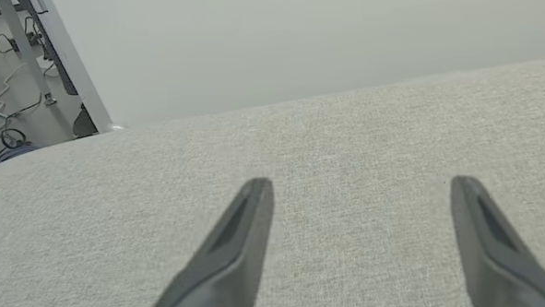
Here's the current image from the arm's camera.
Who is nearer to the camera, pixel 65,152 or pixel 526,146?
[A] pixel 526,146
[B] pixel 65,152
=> A
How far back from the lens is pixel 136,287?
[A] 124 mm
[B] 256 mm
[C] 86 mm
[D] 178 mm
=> B
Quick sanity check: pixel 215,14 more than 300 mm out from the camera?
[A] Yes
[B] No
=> A
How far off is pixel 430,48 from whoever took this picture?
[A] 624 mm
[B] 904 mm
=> A
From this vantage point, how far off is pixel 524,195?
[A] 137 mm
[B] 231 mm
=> B
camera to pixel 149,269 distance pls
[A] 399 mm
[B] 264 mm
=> B
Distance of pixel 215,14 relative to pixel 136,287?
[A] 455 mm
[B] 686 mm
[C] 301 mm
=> A
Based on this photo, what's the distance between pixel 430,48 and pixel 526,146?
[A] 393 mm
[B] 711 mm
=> A
